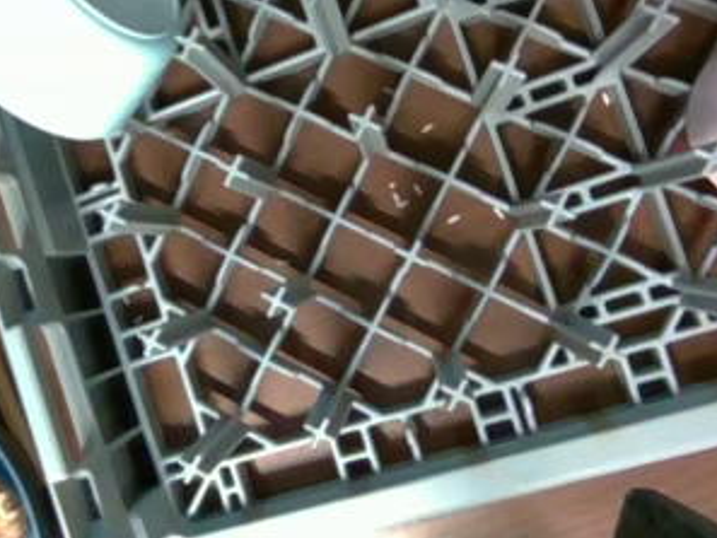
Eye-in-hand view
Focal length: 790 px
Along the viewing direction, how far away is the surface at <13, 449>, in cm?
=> Close to 37.3 centimeters.
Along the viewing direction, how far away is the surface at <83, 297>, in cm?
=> Roughly 37.1 centimeters from the viewpoint.
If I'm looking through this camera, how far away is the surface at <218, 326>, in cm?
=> 37.9 centimeters, roughly.
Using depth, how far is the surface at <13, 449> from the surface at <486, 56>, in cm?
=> They're about 29.8 centimeters apart.
